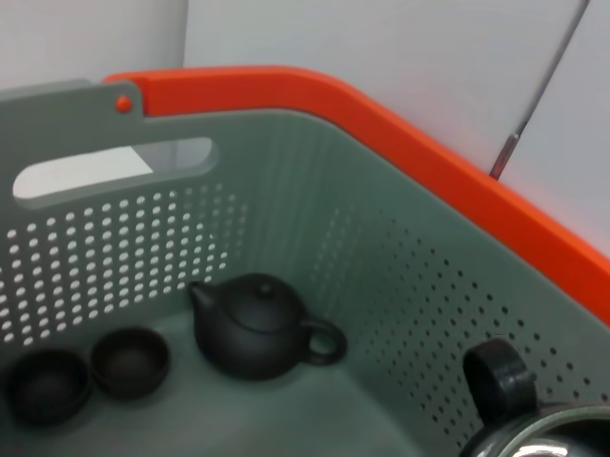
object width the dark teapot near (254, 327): 8.2 cm
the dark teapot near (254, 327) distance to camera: 37.1 cm
